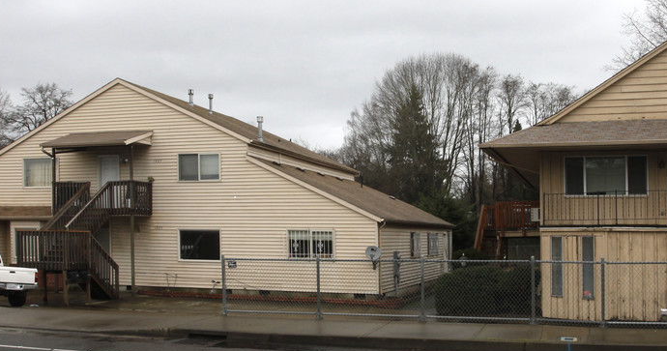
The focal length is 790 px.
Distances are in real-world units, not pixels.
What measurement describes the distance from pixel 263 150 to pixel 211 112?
531cm

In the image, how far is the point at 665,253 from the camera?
1634 centimetres

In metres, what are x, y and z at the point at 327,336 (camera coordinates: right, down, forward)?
(-0.09, 2.89, 14.48)

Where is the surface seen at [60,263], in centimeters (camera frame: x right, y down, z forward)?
(-760, 243, 2286)

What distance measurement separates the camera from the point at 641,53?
138 feet

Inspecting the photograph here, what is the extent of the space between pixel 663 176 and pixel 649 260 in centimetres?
243

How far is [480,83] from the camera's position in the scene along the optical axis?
59.9 metres

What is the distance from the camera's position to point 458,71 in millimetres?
59656

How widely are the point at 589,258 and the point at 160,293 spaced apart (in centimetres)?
1430

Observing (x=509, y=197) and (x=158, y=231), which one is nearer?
(x=158, y=231)

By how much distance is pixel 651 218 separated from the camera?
58.4ft

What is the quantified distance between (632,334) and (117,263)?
17.6 meters

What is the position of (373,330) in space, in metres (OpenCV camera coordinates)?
(0.78, 2.93, 15.13)

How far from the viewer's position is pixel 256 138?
29410mm

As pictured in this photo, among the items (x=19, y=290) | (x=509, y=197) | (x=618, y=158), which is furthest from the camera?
(x=509, y=197)

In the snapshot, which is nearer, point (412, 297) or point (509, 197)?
point (412, 297)

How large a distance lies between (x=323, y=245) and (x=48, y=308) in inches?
306

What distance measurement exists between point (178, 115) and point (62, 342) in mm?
12849

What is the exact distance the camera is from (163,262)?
26.2 meters

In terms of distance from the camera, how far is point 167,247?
26.2 m

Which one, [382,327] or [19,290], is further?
[19,290]

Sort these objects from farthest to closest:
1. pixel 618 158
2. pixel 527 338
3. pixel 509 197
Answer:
pixel 509 197
pixel 618 158
pixel 527 338

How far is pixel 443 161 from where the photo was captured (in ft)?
187
